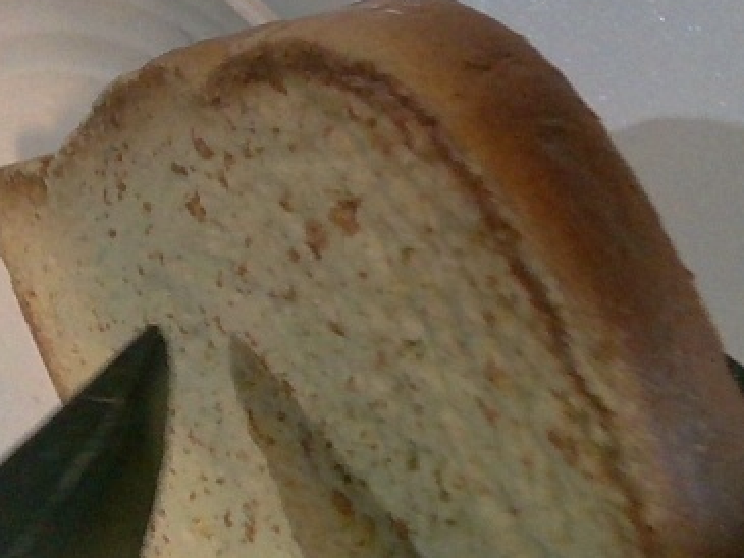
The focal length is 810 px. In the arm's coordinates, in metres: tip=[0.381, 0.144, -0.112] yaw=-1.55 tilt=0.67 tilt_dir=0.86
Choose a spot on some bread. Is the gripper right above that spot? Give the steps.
Bread: at (390, 294)
Spot straight below the gripper: (414, 360)
Gap right in the picture ≈ 0.007 m (measured in the arm's xy plane; from this camera angle, the point appears left of the landing spot)
Gap up in the picture ≈ 0.014 m
Picture right, in the arm's axes = (cos(yaw), sin(yaw)) = (cos(-1.55), sin(-1.55)) = (0.021, -1.000)
Picture up, in the arm's axes = (-sin(yaw), cos(yaw)) = (1.000, 0.021)
Move = gap right * picture right + gap up * picture up = 0.007 * (0.021, -1.000) + 0.014 * (1.000, 0.021) = (0.014, -0.007) m
Target = tip + move = (0.381, 0.144) + (0.014, -0.007) = (0.395, 0.137) m
Length of the move = sqrt(0.014^2 + (-0.007)^2) = 0.016 m
Lined up (within 0.02 m)? 0.016 < 0.02, so yes
